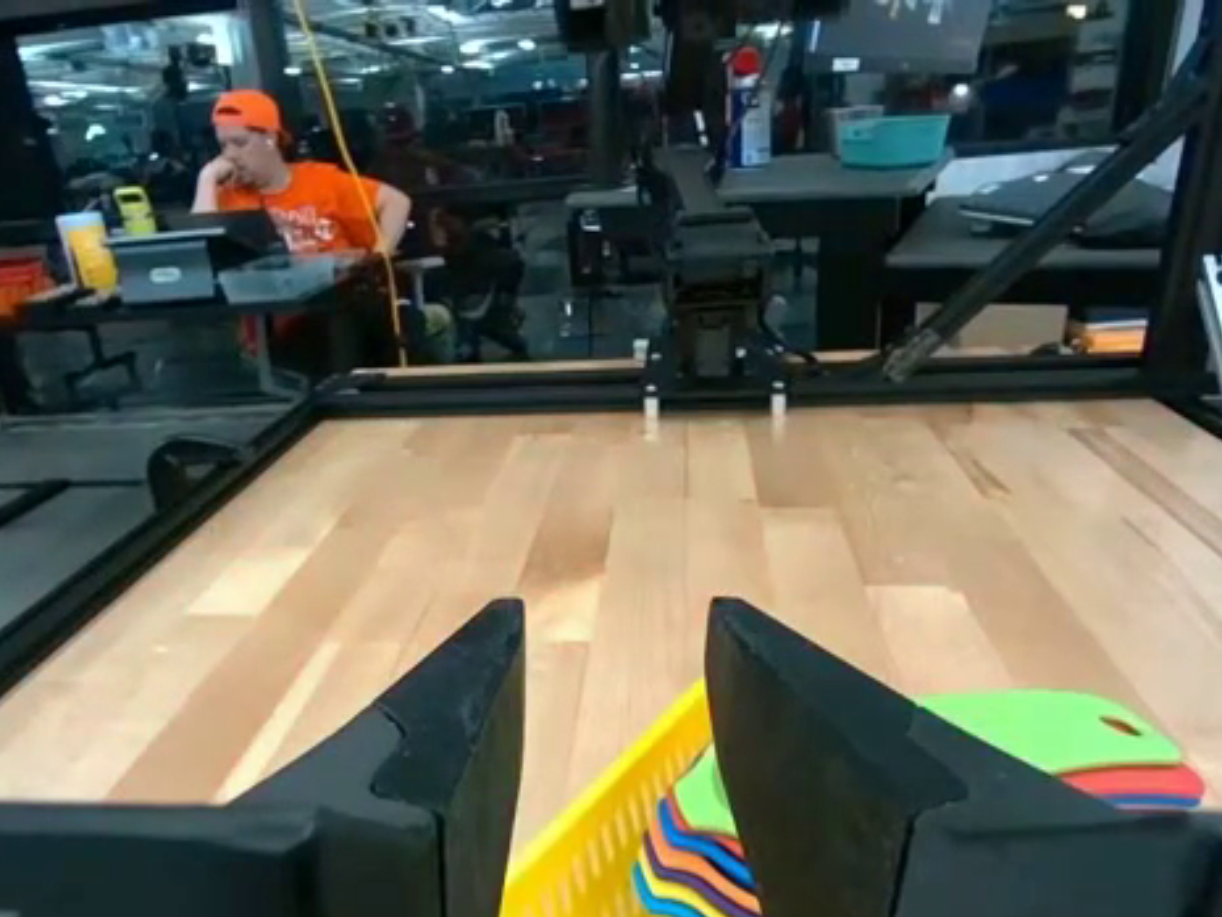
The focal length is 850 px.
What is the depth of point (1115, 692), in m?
0.357
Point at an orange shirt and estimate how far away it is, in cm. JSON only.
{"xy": [319, 211], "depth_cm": 269.9}
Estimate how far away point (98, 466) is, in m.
3.494
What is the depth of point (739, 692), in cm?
9.1
